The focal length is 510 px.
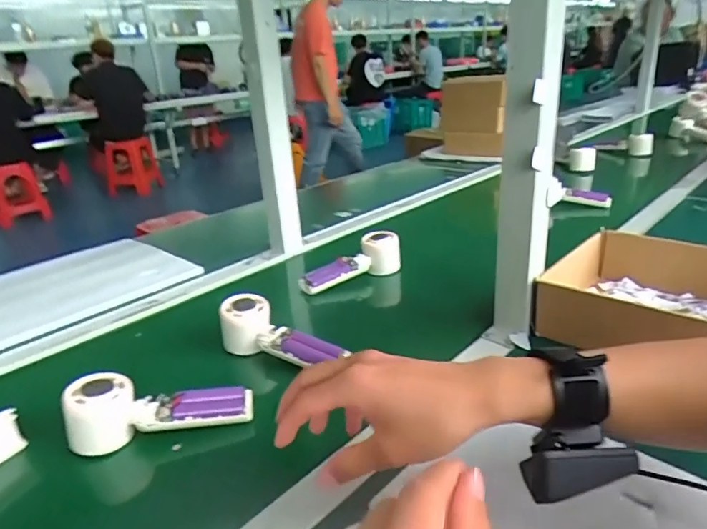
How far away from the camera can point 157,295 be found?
0.762 metres

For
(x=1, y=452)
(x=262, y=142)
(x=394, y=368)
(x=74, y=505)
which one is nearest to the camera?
(x=394, y=368)

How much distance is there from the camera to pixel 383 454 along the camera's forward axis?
309mm

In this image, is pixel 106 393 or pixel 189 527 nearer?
pixel 106 393

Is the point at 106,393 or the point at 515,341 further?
the point at 515,341

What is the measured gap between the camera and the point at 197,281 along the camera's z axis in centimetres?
81.0

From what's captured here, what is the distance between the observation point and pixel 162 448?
49.3cm

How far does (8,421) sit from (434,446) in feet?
1.321

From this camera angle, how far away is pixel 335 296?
2.542ft

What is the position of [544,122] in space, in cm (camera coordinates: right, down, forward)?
(19.6, -14.6, 52.2)

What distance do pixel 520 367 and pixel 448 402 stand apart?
0.055 m

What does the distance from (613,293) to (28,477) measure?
706mm

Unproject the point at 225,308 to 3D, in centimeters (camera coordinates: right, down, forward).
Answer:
(-15.1, 5.2, 60.3)

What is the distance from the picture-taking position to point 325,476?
32.5cm

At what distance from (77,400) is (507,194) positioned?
18.69 inches

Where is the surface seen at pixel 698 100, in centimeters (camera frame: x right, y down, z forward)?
(95.5, -45.5, 141.2)

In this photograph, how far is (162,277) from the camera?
0.807 metres

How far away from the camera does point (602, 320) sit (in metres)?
0.524

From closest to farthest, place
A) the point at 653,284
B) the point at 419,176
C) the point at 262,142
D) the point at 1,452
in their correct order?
1. the point at 1,452
2. the point at 653,284
3. the point at 262,142
4. the point at 419,176

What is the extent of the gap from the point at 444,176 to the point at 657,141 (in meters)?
0.739

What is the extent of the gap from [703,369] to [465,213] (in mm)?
931

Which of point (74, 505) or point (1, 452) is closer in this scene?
point (1, 452)

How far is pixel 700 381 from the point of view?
32.8 cm
